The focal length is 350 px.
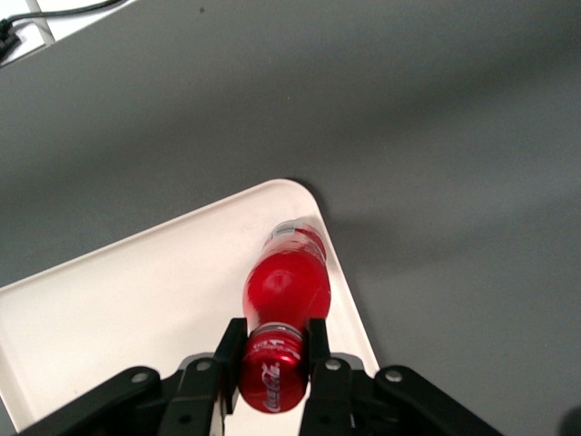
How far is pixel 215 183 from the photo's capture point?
307 mm

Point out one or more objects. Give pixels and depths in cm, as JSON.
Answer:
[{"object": "bottle", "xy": [285, 282], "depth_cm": 17.1}]

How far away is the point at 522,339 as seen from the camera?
306 millimetres

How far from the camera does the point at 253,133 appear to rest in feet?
0.98

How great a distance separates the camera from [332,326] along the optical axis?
1.031 feet

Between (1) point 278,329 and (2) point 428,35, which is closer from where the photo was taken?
(1) point 278,329

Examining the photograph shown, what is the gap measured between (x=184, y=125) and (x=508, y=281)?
0.31 metres

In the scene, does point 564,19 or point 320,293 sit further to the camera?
point 564,19

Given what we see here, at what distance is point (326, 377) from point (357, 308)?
21.9 centimetres

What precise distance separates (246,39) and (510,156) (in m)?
0.24

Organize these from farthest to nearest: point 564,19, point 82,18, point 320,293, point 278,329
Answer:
1. point 82,18
2. point 564,19
3. point 320,293
4. point 278,329

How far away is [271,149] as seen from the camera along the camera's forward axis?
0.30 meters

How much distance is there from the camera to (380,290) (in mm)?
310

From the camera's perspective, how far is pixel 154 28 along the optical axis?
0.969 feet

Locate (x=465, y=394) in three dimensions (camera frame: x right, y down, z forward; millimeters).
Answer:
(155, 160, 316)

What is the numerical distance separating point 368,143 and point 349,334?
170mm

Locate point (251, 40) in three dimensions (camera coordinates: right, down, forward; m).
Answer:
(-0.037, -0.149, 0.292)

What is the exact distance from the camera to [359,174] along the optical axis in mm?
299
